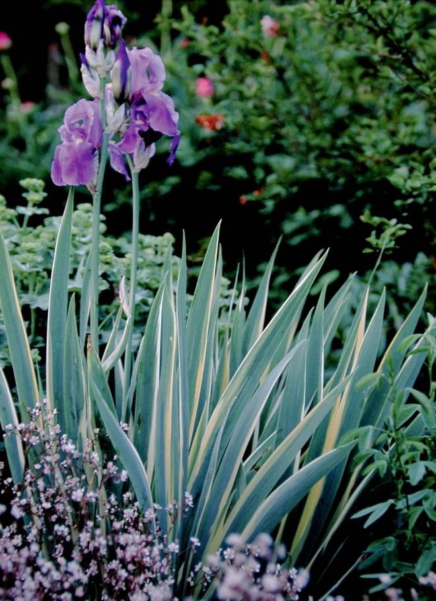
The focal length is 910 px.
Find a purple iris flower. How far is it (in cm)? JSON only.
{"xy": [146, 112], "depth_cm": 99.0}
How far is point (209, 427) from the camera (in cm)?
102.4
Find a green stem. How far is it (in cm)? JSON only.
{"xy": [96, 237], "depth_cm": 101.8}
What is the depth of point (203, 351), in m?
1.093
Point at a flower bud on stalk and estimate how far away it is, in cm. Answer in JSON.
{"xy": [121, 75], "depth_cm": 95.5}
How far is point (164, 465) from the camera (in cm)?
100.7
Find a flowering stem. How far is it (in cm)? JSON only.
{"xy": [131, 280], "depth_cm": 104.2}
